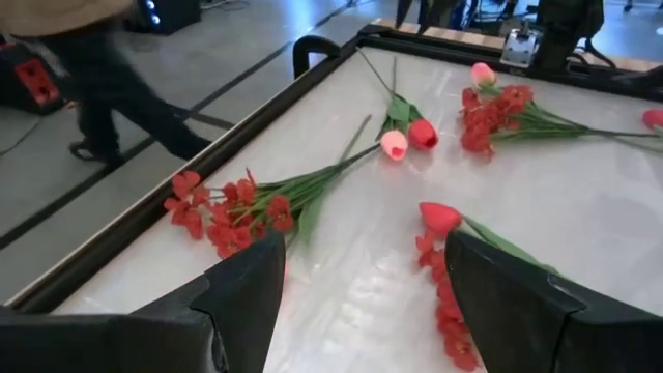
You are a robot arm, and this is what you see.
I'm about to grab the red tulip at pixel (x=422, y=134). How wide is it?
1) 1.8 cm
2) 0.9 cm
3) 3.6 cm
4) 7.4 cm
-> 3)
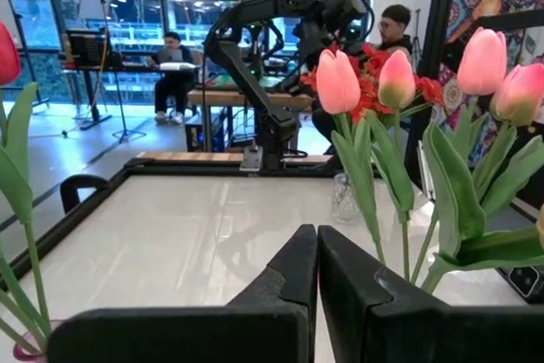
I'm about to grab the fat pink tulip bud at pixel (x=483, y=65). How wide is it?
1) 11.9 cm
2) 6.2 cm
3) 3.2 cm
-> 3)
